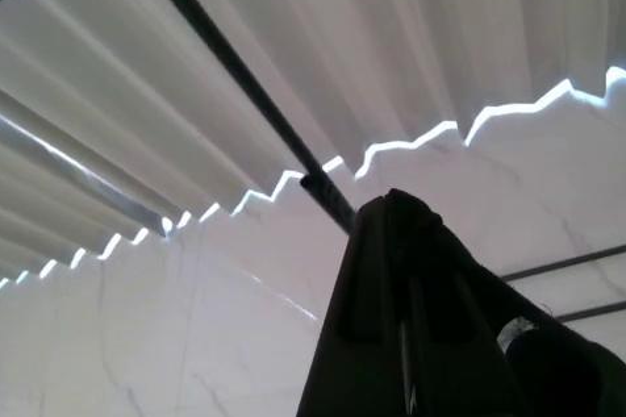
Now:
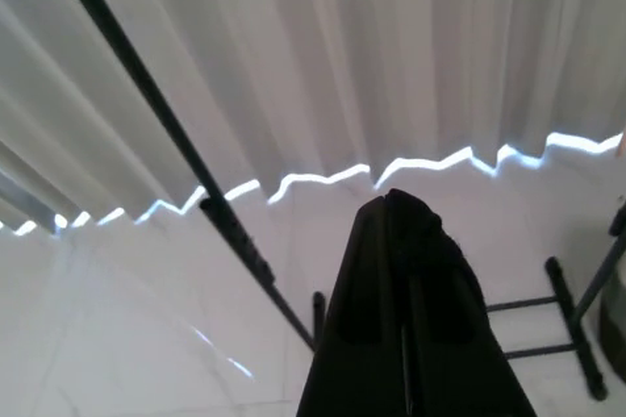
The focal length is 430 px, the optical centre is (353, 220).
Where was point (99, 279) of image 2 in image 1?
[210, 273]
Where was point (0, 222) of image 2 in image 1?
[119, 235]
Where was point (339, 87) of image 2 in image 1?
[413, 37]
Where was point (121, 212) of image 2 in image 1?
[217, 207]
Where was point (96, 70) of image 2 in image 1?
[173, 73]
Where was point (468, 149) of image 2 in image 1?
[566, 82]
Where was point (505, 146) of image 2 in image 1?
[612, 69]
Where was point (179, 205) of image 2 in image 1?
[268, 193]
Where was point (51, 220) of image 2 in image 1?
[160, 224]
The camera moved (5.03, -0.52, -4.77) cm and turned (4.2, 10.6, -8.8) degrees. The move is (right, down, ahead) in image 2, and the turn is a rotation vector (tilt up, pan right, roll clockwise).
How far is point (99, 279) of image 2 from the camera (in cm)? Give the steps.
In image 1: (210, 273)
Lens distortion: small
Corrected for the turn = (210, 273) rotated by (-4.2, -10.6, 8.8) degrees = (103, 280)
Parallax in x = 103 - 99 = 4 px, too small to triangulate
Depth ≈ 151.4 cm
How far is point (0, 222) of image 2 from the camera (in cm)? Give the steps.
In image 1: (119, 235)
Lens distortion: small
Corrected for the turn = (119, 235) rotated by (-4.2, -10.6, 8.8) degrees = (0, 223)
Parallax in y = 223 - 222 = 1 px, too small to triangulate
Depth ≈ 168.6 cm
